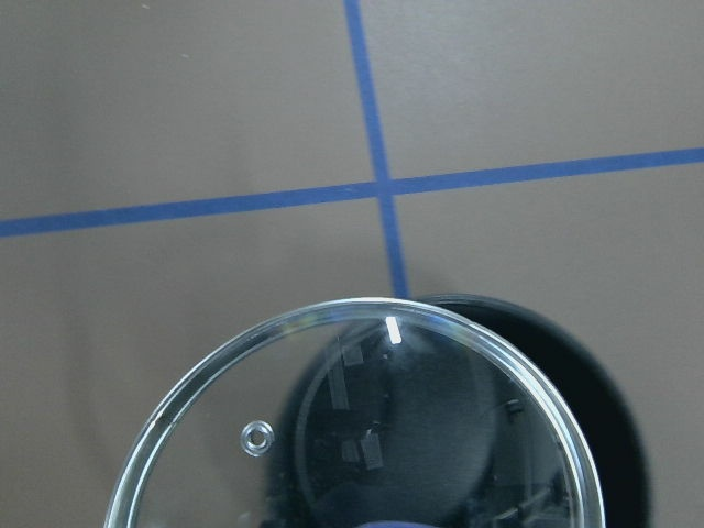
Of the two, the point at (281, 30) and the point at (461, 460), the farther is the point at (281, 30).
From the viewpoint of this photo, the point at (18, 499) is 28.7cm away.
The picture puts the point at (51, 405) at a depth of 29.4cm.
The distance separating the point at (670, 292) and the point at (428, 239) is roughly 16.3cm.
The camera is separated from the point at (450, 193) by 32.7cm.
